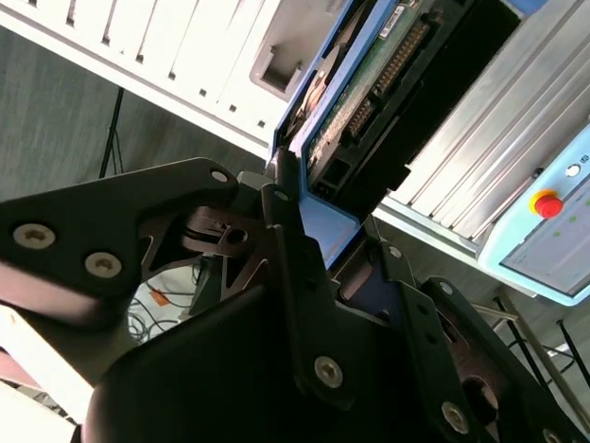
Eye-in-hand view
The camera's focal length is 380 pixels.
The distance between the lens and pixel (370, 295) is 11.8 cm.
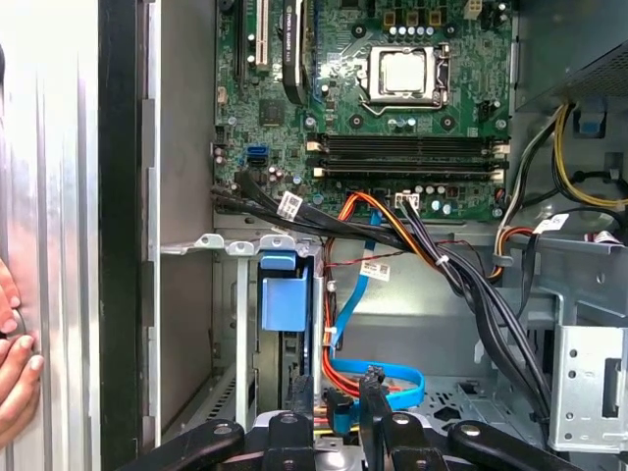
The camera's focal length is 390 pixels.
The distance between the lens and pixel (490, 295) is 25.6 cm.
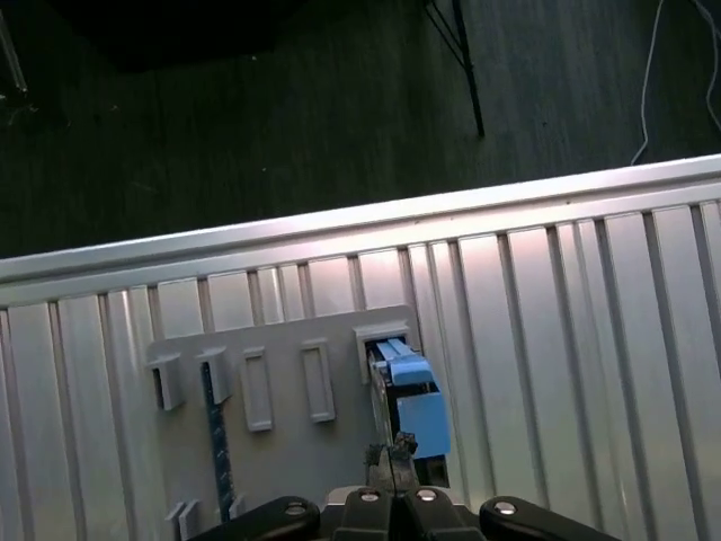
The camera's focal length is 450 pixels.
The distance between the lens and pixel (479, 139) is 119.4 cm.
